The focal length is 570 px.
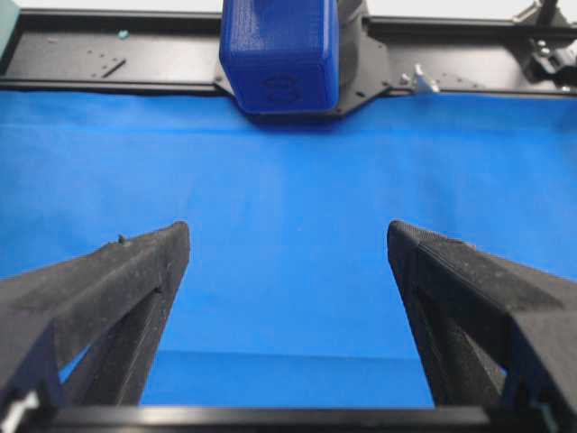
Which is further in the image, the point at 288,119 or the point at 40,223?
the point at 288,119

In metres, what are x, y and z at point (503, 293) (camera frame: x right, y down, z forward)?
(0.040, 0.014, 0.101)

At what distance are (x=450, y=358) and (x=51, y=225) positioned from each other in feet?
1.537

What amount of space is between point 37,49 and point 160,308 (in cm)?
70.4

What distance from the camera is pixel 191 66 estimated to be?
717 millimetres

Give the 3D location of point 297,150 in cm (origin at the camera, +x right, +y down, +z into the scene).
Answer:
(2.0, -6.5, 59.9)

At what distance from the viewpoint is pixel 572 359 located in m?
0.087

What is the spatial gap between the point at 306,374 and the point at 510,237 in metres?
0.235

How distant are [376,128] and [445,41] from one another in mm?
229

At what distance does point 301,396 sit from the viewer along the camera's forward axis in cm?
41.2

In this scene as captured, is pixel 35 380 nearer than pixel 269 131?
Yes

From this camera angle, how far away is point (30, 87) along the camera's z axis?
0.656m

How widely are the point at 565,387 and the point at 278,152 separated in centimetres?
52.7

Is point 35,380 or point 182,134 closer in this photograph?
point 35,380

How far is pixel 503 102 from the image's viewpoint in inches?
24.57

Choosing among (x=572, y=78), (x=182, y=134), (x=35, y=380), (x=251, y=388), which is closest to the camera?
(x=35, y=380)

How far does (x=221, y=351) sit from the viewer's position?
437mm

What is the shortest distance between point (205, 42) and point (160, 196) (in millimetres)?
290

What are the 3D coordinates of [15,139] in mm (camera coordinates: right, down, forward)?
(-280, -78, 609)

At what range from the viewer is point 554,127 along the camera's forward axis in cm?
62.6

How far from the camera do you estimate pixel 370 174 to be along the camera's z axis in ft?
1.891

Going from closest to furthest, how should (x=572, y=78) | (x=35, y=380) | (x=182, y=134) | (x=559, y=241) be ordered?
(x=35, y=380), (x=559, y=241), (x=182, y=134), (x=572, y=78)

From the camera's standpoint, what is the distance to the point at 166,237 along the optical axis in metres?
0.145
